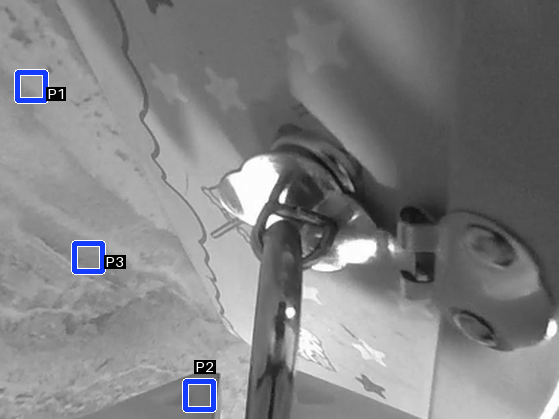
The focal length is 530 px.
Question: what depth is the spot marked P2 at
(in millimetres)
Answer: Approx. 79 millimetres.

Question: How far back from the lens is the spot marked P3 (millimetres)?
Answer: Approx. 101 millimetres.

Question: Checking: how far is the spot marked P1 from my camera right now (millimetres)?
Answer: Approx. 78 millimetres.

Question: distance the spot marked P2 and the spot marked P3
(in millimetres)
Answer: Approx. 38 millimetres.

